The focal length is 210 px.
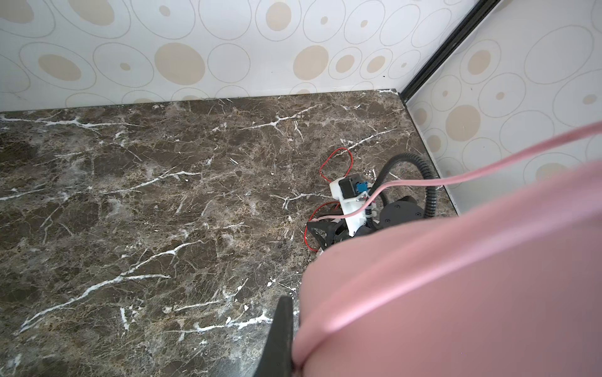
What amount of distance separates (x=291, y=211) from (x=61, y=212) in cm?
47.6

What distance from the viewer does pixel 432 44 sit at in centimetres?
65.2

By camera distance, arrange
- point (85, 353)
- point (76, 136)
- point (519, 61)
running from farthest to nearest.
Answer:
point (519, 61), point (76, 136), point (85, 353)

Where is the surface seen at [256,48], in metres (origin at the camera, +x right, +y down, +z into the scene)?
(-0.101, -0.320, 0.513)

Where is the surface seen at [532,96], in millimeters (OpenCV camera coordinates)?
(571, -209, 513)

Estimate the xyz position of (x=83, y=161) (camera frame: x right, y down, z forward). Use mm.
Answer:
(-477, -58, 468)

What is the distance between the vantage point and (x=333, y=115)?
2.222ft

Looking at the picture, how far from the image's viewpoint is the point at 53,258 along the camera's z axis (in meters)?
0.40

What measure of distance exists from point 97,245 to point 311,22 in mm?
643

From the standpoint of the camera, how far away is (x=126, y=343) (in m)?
0.38

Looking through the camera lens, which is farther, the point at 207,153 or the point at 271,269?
the point at 207,153

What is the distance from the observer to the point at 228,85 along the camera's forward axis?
1.914 feet

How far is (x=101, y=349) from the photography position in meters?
0.37

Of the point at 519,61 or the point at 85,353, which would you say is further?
the point at 519,61

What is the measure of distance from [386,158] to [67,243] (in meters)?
0.80

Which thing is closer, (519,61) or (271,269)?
(271,269)

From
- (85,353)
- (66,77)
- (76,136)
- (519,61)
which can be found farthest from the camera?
(519,61)

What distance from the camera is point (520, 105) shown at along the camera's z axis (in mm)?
536

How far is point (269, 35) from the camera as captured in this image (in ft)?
1.61

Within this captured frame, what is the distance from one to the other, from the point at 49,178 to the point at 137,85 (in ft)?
0.85

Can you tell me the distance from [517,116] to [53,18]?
1009 mm

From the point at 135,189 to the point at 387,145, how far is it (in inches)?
27.68

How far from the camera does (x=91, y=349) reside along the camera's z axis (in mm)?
370
